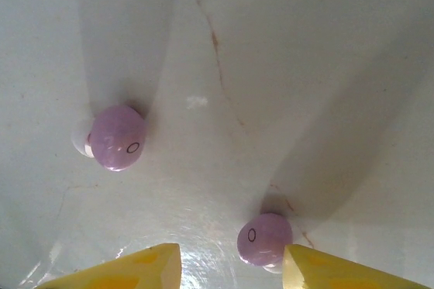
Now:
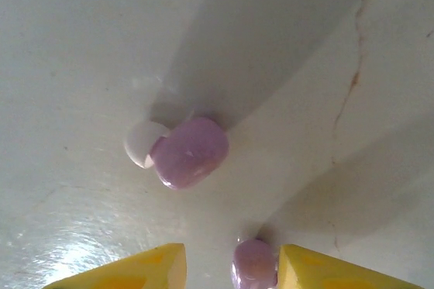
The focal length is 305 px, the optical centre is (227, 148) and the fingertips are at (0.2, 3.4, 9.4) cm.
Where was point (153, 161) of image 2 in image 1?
[92, 150]
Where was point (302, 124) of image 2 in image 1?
[197, 92]
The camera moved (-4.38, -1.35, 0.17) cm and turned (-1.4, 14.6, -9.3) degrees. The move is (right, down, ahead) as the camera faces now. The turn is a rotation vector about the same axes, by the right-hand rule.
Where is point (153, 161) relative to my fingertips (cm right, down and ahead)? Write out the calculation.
In image 1: (92, 150)
Lens distortion: small
Without the rotation = (92, 150) rotated by (1.4, -14.6, 9.3) degrees = (-13, 110)
Shift in x = -13 - 153 = -166 px
Pixels from centre = -13 - 227 = -240 px
Depth = (focal length * move right - pixels from centre * move ahead) / shift = (305 * (-4.38) - (-240) * 0.17) / (-166) = (-1335.9 - (-40.8)) / (-166) = -1295.1 / (-166) = 7.8 cm
Right of the camera = (x - centre x) * depth / focal length = (153 - 227) * 7.8 / 305 = -1.9 cm
Down from the camera = (y - centre y) * depth / focal length = (161 - 148) * 7.8 / 305 = 0.3 cm
Offset = (right, down, depth) - fingertips = (-1.9, 0.3, 7.8) - (0.2, 3.4, 9.4) = (-2.1, -3.1, -1.6) cm
If I closed now, would that point be between the fingertips? no
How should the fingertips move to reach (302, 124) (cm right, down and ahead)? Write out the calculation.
In image 1: (197, 92)
Lens distortion: small
Without the rotation = (197, 92) rotated by (1.4, -14.6, 9.3) degrees = (126, 70)
Shift in x = 126 - 302 = -176 px
Pixels from centre = 126 - 227 = -101 px
Depth = (focal length * move right - pixels from centre * move ahead) / shift = (305 * (-4.38) - (-101) * 0.17) / (-176) = (-1335.9 - (-17.17)) / (-176) = -1318.73 / (-176) = 7.5 cm
Right of the camera = (x - centre x) * depth / focal length = (302 - 227) * 7.5 / 305 = 1.8 cm
Down from the camera = (y - centre y) * depth / focal length = (124 - 148) * 7.5 / 305 = -0.6 cm
Offset = (right, down, depth) - fingertips = (1.8, -0.6, 7.5) - (0.2, 3.4, 9.4) = (1.6, -4.0, -1.9) cm
If I closed now, would that point be between the fingertips? no
